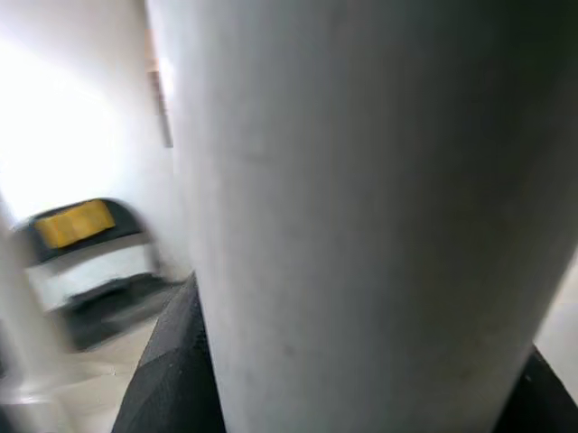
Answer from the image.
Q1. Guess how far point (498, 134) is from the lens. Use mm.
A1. 42 mm

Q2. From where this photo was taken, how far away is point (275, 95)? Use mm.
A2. 43 mm

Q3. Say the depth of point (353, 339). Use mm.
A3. 53 mm

